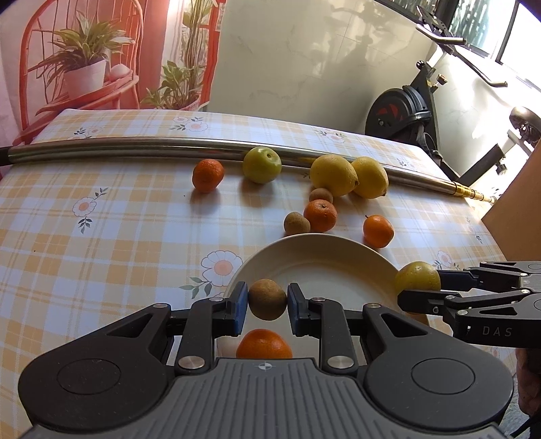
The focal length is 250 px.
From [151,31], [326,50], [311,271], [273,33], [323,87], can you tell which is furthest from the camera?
[323,87]

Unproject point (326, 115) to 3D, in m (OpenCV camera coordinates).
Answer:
(0.382, -0.712, 1.461)

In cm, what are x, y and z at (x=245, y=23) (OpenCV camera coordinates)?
(-10.2, -103.4, 96.5)

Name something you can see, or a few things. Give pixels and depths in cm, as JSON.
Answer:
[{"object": "small brown kiwi", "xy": [267, 299], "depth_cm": 13.2}]

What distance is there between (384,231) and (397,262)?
1.82 inches

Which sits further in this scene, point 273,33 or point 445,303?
point 273,33

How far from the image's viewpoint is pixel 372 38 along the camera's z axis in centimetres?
108.5

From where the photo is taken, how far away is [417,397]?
0.04 metres

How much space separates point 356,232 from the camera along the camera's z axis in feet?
0.99

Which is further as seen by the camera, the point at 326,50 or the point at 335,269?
the point at 326,50

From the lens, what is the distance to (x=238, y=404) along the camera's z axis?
4.6cm

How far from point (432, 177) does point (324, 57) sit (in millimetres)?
1147

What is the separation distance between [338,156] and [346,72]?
1.32 m

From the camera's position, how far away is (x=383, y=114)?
1214 millimetres

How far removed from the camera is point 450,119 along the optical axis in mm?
1026

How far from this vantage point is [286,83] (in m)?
1.27

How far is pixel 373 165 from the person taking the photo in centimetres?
31.9

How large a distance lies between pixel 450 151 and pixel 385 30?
0.82 meters
